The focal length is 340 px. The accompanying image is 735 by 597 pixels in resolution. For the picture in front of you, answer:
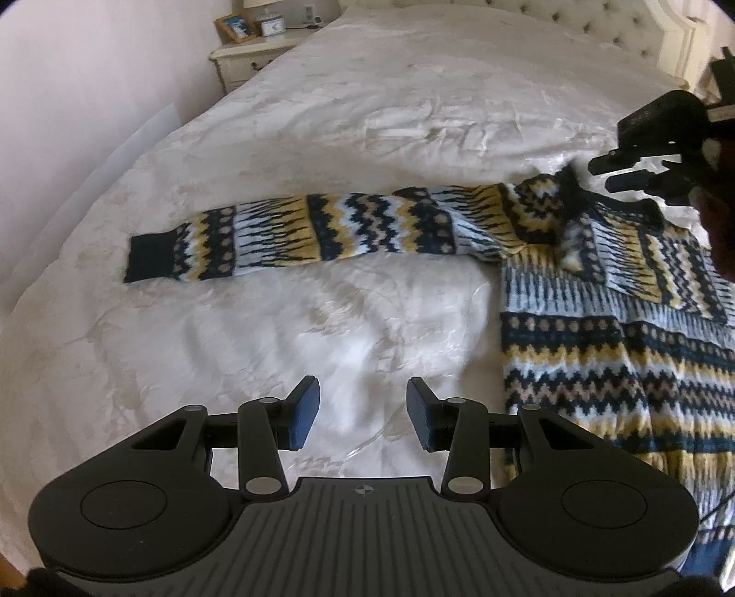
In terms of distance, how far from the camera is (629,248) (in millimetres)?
325

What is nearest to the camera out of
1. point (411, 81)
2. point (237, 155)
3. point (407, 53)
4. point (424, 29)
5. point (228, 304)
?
point (228, 304)

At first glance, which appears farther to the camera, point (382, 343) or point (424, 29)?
point (424, 29)

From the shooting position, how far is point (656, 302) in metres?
0.281

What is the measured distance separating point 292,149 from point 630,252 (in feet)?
1.547

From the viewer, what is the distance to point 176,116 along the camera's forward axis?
3.653 ft

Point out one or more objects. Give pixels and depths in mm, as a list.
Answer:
- small nightstand (251, 57): 1147 mm
- big white bed (321, 115): 500 mm
- dark cuff (150, 259): 328 mm
- knitted sweater (597, 293): 293 mm

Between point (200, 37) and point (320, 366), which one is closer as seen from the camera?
point (320, 366)

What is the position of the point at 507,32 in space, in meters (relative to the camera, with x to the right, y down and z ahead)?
(0.492, -0.938, 0.805)

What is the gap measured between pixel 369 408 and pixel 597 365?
8.18 inches

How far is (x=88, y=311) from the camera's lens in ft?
0.924

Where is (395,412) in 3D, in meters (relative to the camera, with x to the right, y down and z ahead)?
(0.024, 0.080, 0.252)

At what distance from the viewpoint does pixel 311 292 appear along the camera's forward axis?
30.8cm

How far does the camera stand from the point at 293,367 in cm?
27.2

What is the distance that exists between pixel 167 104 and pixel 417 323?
1410 mm

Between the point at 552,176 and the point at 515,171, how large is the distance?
5.4 centimetres

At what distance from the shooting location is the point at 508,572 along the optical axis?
0.123 ft

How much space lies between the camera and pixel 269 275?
0.320 metres
